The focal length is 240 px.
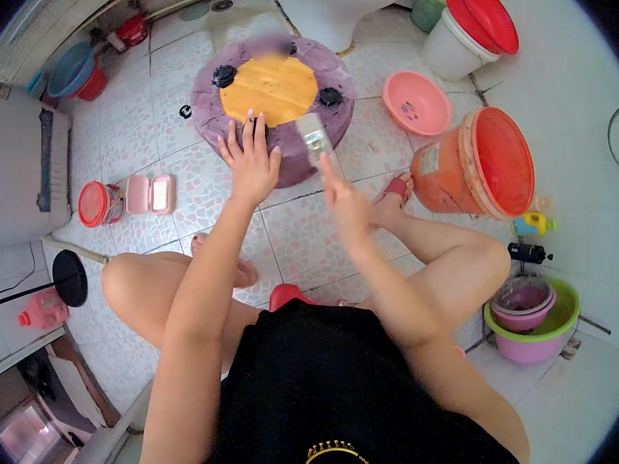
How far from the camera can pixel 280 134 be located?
0.412m

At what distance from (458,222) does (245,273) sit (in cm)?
79.4

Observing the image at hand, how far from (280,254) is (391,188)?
0.421 meters

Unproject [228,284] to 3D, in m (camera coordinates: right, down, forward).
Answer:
(-0.112, 0.073, 0.313)

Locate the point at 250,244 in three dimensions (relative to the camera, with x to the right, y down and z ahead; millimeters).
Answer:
(-187, 41, 743)

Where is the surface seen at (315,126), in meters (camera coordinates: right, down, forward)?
(0.013, -0.187, 0.393)

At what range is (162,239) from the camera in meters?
0.694

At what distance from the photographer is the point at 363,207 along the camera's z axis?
14.89 inches

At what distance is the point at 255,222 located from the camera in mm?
746

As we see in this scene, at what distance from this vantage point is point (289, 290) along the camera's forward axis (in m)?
0.733

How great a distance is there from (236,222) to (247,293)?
45.8cm

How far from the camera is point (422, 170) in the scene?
70.1 cm

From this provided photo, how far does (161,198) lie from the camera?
665 millimetres

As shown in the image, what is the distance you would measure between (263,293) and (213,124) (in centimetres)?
54.3

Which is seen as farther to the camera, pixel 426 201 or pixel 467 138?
pixel 426 201

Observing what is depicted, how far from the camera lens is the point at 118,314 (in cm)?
24.6

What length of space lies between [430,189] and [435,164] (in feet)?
0.289

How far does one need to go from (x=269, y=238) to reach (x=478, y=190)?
0.620m

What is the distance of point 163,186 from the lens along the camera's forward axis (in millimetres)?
661
